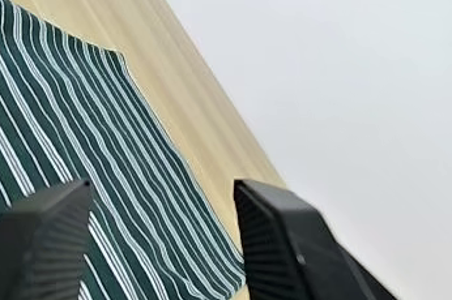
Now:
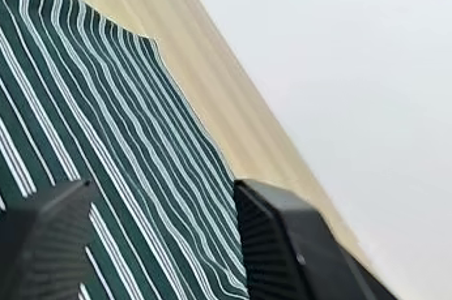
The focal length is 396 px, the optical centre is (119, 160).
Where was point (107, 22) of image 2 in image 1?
[70, 38]
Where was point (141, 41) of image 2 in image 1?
[108, 54]
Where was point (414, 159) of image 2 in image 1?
[375, 165]
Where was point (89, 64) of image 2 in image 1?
[52, 81]
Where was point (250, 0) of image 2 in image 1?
[218, 11]
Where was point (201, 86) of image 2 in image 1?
[169, 97]
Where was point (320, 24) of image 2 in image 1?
[285, 35]
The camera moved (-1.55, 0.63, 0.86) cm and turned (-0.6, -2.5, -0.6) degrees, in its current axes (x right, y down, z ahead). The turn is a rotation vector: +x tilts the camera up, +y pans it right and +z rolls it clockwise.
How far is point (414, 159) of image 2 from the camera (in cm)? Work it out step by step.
Same point in image 1: (375, 165)
Lens distortion: small
Without the rotation = (375, 165) rotated by (0.6, 2.5, 0.6) degrees = (400, 164)
Disparity in x = 400 − 414 = -14 px
Pixels from centre = 400 − 119 = 281 px
Depth = (focal length × move right − pixels from centre × move ahead) ÷ disparity = (396 × (-1.55) − 281 × 0.86) ÷ (-14) = (-613.8 − 241.66) ÷ (-14) = -855.46 ÷ (-14) = 61.1 cm
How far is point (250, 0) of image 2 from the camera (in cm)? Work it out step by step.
Same point in image 1: (218, 11)
Lens distortion: small
Without the rotation = (218, 11) rotated by (0.6, 2.5, 0.6) degrees = (239, 6)
Disparity in x = 239 − 250 = -11 px
Pixels from centre = 239 − 119 = 120 px
Depth = (focal length × move right − pixels from centre × move ahead) ÷ disparity = (396 × (-1.55) − 120 × 0.86) ÷ (-11) = (-613.8 − 103.2) ÷ (-11) = -717 ÷ (-11) = 65.2 cm
